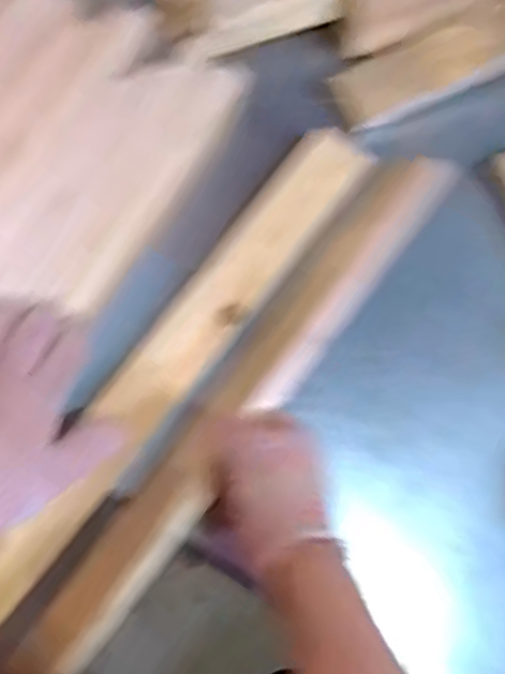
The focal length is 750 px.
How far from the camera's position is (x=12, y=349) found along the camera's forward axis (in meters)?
0.495

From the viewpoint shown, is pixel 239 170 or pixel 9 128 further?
pixel 239 170

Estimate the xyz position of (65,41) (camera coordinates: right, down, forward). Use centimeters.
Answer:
(-15.3, -23.9, 60.4)

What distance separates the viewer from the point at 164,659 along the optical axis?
46.98 inches

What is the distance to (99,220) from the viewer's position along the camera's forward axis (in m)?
0.560

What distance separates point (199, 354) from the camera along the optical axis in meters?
0.577

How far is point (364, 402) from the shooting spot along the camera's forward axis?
0.635 meters

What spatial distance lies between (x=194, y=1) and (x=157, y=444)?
373 millimetres

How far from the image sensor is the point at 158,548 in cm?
50.6

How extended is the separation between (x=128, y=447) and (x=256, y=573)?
14.6 centimetres

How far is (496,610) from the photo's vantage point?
23.96 inches

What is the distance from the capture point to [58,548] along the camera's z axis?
1.757 ft

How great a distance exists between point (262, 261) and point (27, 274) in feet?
0.605

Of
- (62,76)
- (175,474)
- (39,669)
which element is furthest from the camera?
(62,76)

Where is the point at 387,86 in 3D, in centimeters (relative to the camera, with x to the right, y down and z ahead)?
(11.5, -21.8, 67.6)

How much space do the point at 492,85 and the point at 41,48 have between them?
0.391 metres

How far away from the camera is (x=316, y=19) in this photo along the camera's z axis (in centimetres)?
66.6

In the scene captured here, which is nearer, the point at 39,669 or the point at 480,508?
the point at 39,669

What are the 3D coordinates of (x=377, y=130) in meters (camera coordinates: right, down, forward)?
(0.107, -0.180, 0.675)

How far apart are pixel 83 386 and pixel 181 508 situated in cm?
11.8

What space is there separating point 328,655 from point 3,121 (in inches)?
17.79

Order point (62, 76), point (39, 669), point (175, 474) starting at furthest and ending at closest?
1. point (62, 76)
2. point (175, 474)
3. point (39, 669)

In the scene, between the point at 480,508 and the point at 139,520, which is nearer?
the point at 139,520
